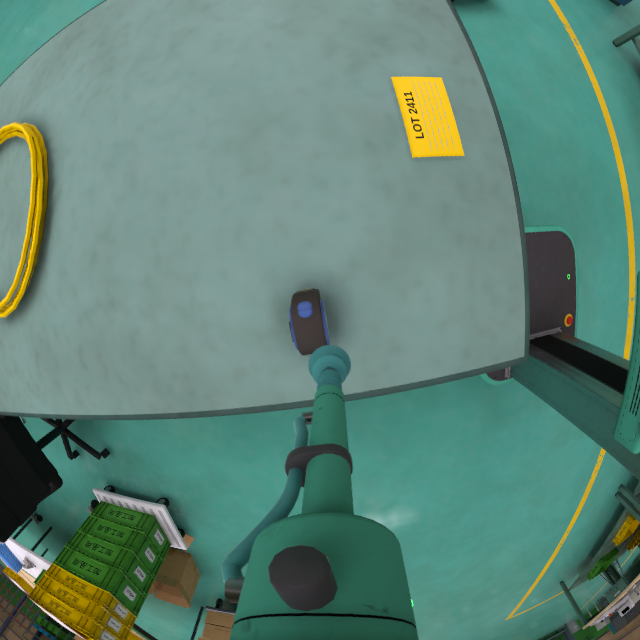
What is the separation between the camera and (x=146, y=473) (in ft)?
4.411

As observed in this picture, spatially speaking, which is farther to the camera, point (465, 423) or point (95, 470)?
point (95, 470)

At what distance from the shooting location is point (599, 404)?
0.444 metres

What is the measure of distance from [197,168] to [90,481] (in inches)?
87.11

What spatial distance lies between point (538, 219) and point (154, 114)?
1.406 m

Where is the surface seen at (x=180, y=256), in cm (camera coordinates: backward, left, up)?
(-36.1, 18.6, 8.5)

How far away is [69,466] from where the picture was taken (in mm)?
1394

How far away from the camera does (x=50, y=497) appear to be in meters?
1.526

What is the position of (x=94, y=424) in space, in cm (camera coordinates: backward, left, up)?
(-128.9, 129.0, -59.8)

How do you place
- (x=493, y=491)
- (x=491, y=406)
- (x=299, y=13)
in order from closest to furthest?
(x=299, y=13)
(x=491, y=406)
(x=493, y=491)

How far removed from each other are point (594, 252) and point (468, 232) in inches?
55.22

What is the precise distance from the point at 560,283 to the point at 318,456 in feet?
3.726

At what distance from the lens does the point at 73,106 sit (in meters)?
0.301

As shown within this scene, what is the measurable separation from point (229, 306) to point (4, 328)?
0.586 m

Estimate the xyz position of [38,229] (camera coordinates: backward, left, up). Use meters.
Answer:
(-0.327, 0.477, 0.153)

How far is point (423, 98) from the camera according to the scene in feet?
1.004

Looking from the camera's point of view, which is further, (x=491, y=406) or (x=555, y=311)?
(x=491, y=406)

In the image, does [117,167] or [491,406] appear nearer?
[117,167]

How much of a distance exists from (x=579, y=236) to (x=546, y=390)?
0.936 meters

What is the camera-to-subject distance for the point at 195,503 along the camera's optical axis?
1.377 metres

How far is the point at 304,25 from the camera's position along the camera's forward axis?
28.3 centimetres

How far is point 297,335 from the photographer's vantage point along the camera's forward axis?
0.312 meters

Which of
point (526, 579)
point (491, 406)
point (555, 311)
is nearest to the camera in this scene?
point (555, 311)
